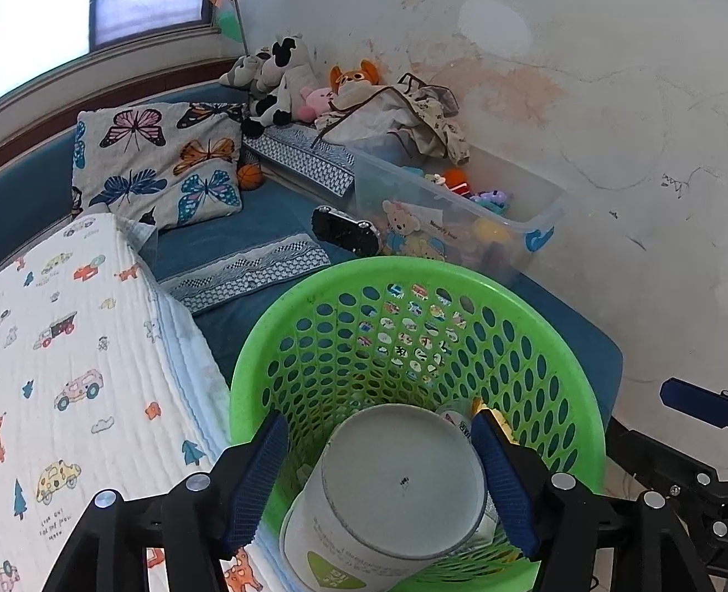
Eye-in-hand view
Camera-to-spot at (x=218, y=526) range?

0.059 m

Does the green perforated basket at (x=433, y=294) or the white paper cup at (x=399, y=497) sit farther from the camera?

The green perforated basket

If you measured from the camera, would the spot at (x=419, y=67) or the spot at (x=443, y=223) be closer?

The spot at (x=443, y=223)

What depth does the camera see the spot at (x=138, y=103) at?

0.901 m

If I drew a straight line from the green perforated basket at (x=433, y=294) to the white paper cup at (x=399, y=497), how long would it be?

0.250 m

